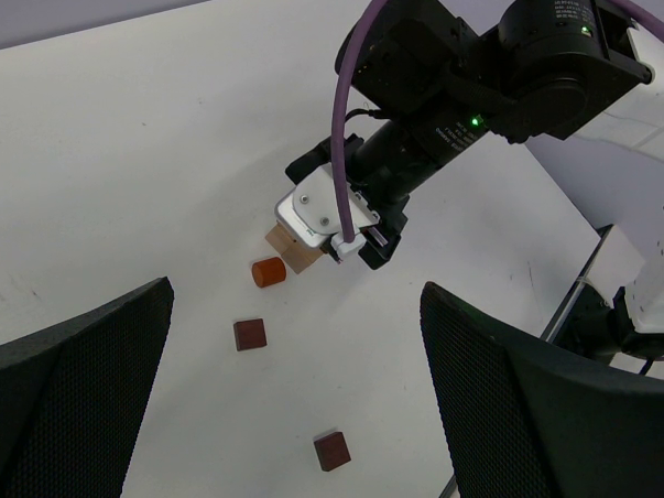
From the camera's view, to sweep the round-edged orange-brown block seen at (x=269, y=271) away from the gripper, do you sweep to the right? no
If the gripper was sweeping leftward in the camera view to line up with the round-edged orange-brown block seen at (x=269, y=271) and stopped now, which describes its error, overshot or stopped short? stopped short
